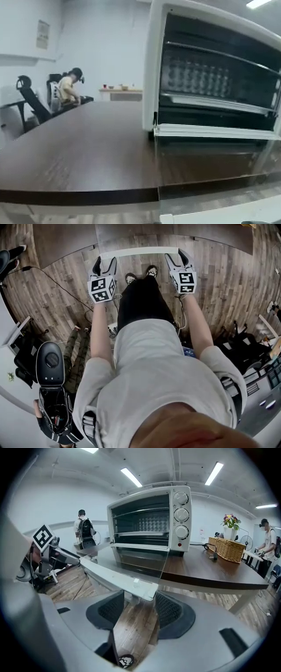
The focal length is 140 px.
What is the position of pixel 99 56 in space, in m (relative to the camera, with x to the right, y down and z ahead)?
(-1.008, -1.318, 3.650)

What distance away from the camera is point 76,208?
0.16m

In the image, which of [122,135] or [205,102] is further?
[122,135]

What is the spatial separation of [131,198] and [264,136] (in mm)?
327

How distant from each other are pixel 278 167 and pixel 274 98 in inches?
10.50

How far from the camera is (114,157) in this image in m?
0.23

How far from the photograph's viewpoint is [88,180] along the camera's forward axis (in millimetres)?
169

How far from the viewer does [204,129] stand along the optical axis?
10.74 inches

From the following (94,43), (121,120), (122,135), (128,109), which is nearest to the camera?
(122,135)

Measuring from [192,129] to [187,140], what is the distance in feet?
0.10

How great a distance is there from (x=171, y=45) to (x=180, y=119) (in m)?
0.15

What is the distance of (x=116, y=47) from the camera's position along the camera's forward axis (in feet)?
11.80

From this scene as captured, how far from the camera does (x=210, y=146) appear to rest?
0.23 m

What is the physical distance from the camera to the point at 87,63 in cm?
368.6

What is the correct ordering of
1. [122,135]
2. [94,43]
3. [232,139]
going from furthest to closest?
1. [94,43]
2. [122,135]
3. [232,139]

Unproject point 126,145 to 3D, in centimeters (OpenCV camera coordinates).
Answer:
(-2.7, 6.1, 26.7)

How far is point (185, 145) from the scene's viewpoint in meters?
0.25

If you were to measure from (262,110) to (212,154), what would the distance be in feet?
0.67

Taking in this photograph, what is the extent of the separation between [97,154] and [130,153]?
0.178ft

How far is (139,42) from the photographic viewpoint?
3.55 metres

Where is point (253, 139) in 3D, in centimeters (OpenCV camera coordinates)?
(24.5, 4.9, 23.9)

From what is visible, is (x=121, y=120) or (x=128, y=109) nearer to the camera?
(x=121, y=120)

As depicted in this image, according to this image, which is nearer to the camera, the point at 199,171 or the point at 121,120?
the point at 199,171
